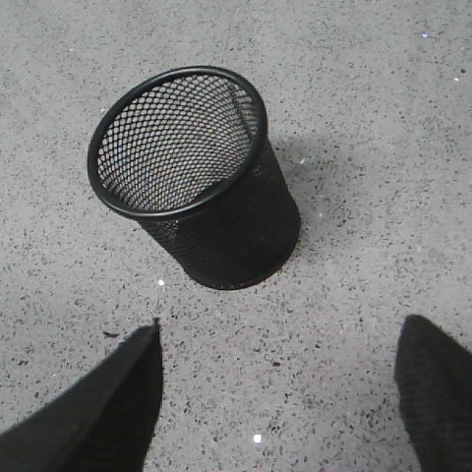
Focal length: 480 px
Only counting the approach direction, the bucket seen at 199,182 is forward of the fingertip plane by 20.5 cm.
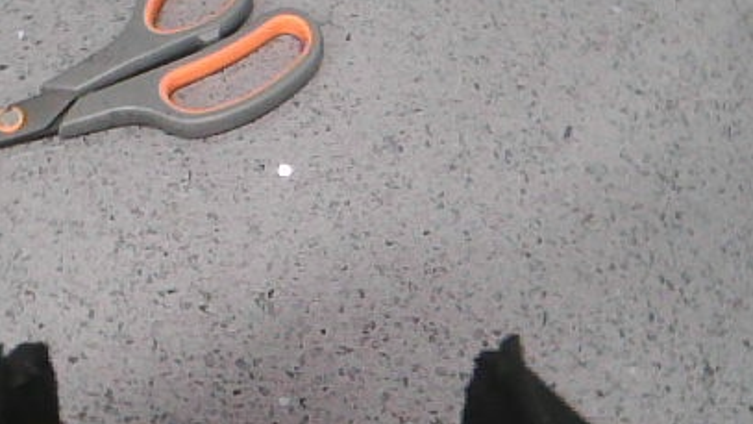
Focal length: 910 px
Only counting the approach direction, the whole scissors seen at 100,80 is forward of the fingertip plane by 22.7 cm.
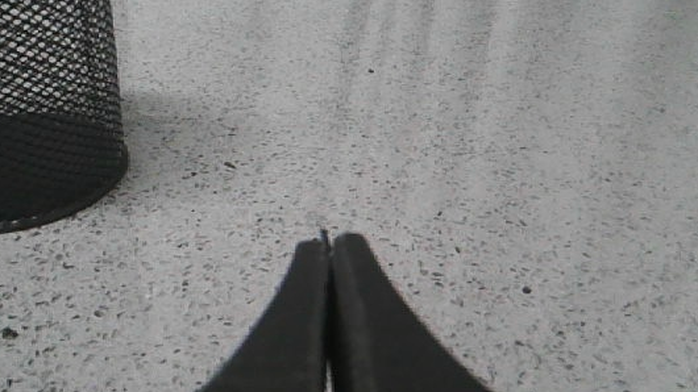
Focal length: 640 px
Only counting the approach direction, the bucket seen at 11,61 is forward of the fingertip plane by 9.5 cm.
